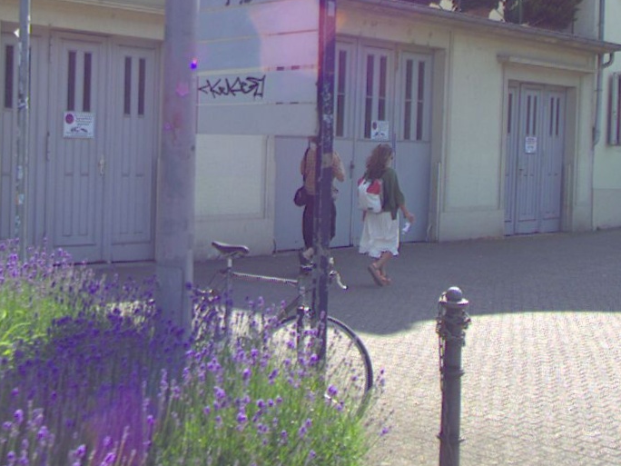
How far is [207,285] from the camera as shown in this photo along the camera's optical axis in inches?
388

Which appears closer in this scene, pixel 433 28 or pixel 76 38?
pixel 76 38

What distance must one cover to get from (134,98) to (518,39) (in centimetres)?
846

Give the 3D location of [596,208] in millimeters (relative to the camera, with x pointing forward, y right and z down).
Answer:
(19486, 5588, -524)

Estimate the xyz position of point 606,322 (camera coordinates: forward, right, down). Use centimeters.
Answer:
(878, 257, 75)

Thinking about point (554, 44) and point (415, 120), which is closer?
point (415, 120)

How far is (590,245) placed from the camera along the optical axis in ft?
53.9

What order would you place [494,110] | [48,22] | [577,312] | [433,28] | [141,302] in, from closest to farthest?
[141,302], [577,312], [48,22], [433,28], [494,110]

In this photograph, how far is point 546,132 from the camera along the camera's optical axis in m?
18.3

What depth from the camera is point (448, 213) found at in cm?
1581

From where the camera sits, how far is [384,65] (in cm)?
1469

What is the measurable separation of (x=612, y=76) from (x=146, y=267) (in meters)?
12.7

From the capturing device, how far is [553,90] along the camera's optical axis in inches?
723

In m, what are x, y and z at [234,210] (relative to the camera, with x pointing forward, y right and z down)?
(12.32, -1.06, -0.29)

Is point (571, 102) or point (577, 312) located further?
point (571, 102)

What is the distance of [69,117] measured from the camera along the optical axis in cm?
1052

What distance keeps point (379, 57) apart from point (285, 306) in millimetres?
6760

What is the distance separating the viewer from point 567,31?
19361mm

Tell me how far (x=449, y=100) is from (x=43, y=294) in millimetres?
8904

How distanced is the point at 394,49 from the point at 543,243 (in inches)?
163

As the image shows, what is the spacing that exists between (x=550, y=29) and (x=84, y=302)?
37.4ft

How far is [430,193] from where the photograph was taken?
51.8 ft

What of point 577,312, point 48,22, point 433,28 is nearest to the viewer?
point 577,312
